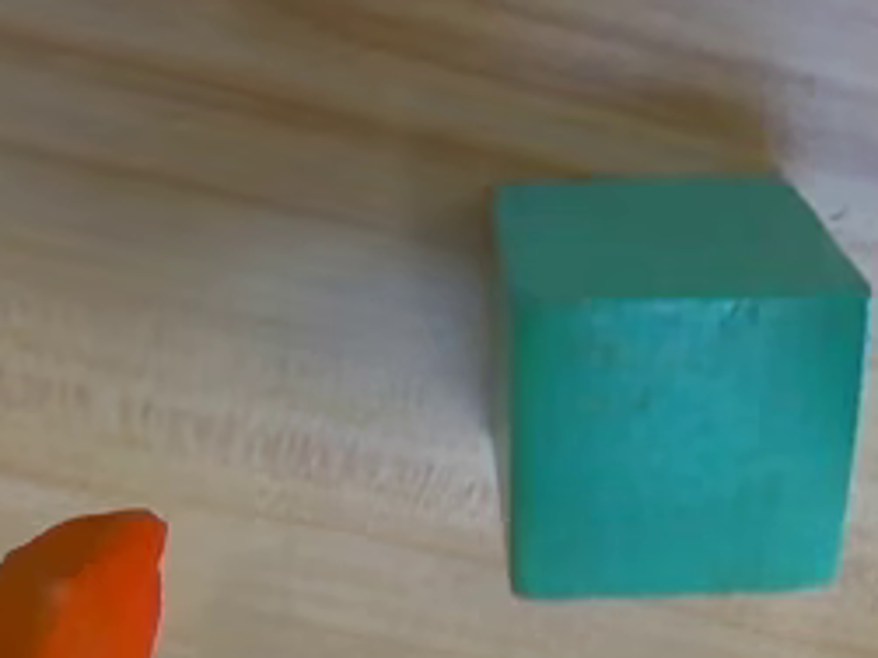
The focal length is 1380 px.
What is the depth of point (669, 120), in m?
0.18
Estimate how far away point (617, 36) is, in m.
0.18
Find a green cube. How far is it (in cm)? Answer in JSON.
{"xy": [680, 393], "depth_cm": 15.6}
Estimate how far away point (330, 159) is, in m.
0.18
